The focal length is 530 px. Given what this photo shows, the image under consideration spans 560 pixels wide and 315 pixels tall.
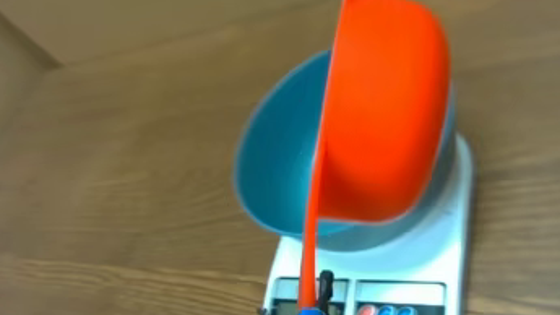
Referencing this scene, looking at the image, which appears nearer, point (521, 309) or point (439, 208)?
point (521, 309)

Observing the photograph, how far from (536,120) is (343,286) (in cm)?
20.0

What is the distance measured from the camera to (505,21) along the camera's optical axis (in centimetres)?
47.8

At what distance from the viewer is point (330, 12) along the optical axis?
0.644m

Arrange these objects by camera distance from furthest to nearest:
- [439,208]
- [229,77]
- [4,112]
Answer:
[4,112]
[229,77]
[439,208]

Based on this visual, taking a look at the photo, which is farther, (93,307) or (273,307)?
(93,307)

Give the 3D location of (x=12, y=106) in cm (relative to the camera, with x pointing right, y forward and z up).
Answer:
(-48.5, 100.1, 9.3)

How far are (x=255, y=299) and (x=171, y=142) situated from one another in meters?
0.278

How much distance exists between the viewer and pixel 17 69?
1.013 m

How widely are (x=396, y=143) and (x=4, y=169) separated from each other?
901mm

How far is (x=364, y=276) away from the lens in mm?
380

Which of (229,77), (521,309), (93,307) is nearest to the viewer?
(521,309)

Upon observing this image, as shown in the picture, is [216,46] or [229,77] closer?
[229,77]

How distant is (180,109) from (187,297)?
28.2 cm

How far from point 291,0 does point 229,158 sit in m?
0.242

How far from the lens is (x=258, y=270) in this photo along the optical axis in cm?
46.8

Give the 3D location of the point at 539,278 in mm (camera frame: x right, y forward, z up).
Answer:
(171, 333, -80)

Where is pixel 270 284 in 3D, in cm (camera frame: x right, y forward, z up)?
(-0.7, 42.4, -10.2)

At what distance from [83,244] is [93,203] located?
0.200 feet

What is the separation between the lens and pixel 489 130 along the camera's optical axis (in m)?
0.419

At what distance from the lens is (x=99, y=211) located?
65.8 cm

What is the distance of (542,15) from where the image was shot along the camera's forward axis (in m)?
0.459

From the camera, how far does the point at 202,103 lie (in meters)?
0.680
